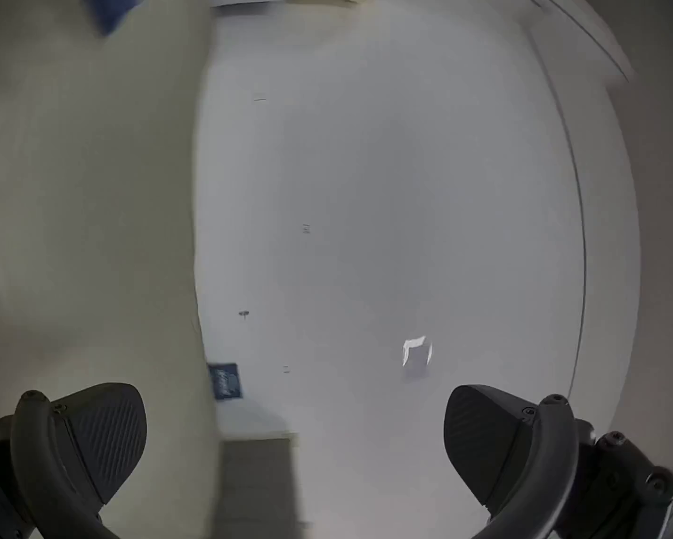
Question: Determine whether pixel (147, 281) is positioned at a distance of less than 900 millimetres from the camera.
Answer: Yes

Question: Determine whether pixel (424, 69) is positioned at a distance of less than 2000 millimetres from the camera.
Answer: Yes

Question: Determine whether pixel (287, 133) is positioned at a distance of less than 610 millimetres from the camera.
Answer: No

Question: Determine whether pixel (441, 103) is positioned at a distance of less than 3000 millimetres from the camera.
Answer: Yes

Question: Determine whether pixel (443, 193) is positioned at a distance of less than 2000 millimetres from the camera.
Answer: Yes

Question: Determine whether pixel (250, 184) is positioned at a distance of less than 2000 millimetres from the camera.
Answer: Yes

